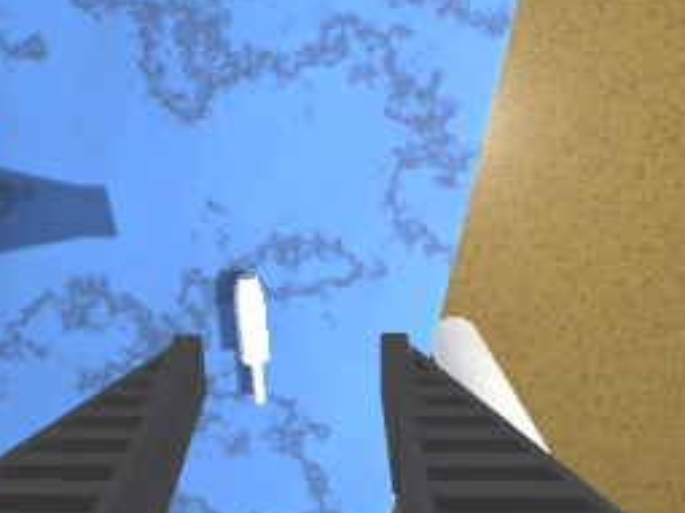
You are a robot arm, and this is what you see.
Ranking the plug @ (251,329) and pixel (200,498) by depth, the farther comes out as pixel (200,498).
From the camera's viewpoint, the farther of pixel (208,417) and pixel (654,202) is pixel (654,202).
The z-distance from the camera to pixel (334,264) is 0.20 m.
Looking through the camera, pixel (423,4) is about 0.16 m away.
